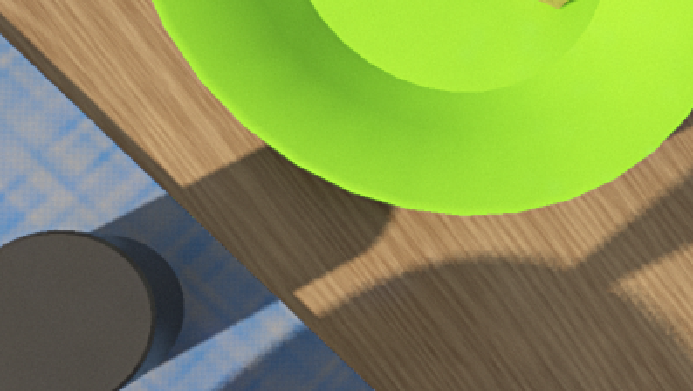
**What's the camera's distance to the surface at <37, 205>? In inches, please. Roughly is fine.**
I'd estimate 7 in.

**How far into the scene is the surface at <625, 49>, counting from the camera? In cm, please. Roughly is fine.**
I'd estimate 19 cm.

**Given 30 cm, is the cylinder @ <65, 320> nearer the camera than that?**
Yes.

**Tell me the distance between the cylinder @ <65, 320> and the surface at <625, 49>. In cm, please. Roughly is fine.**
19 cm

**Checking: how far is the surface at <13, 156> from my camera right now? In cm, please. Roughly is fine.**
The depth is 18 cm.

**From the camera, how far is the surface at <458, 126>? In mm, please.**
It's about 182 mm away.

